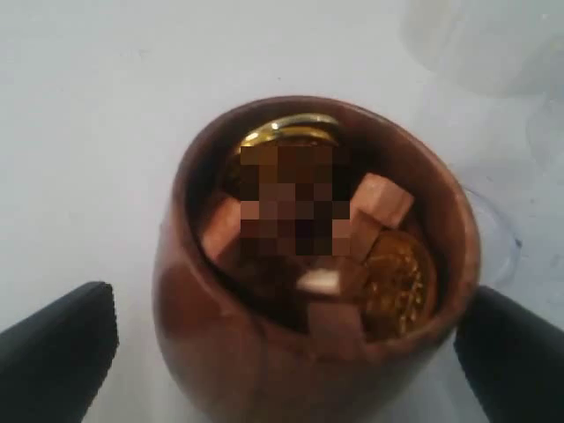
closer: the spot at pixel <40, 393> or the spot at pixel <17, 185>: spot at pixel <40, 393>
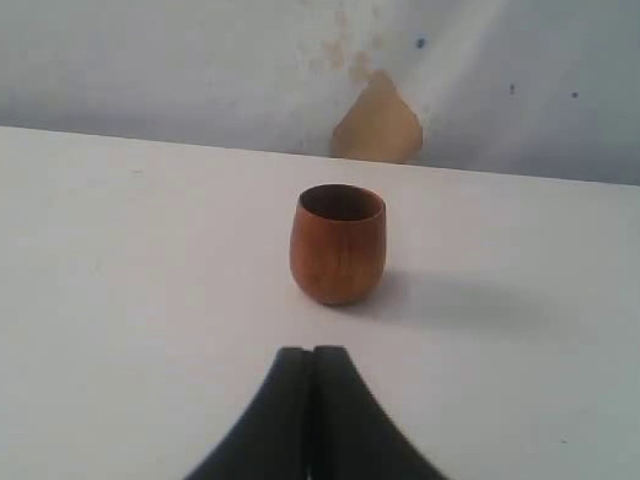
closer: the brown cup at <337, 244> or the spot at pixel <46, 183>: brown cup at <337, 244>
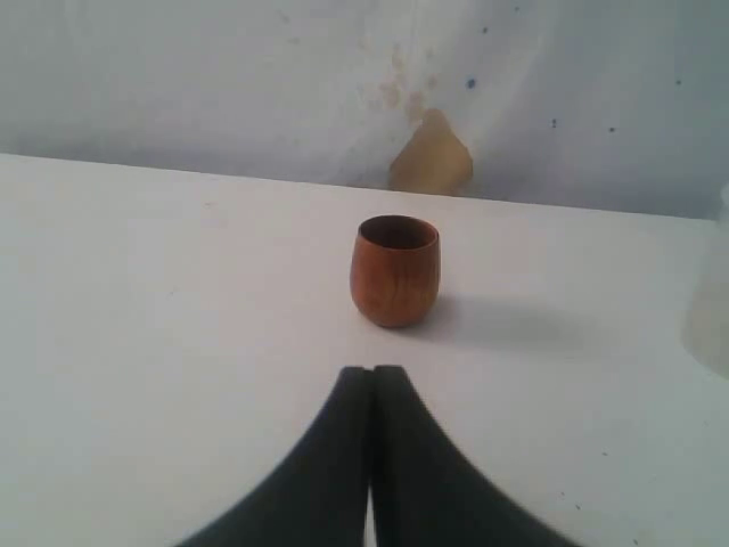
closer: the spot at pixel <41, 462> or the spot at pixel <564, 384>: spot at pixel <41, 462>
